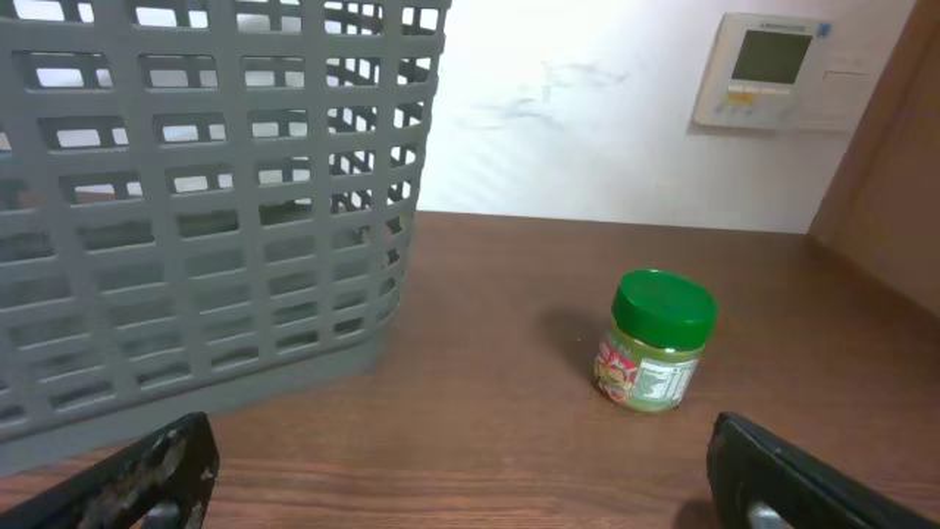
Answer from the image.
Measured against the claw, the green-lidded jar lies right.
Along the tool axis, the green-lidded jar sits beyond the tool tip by 199 millimeters.
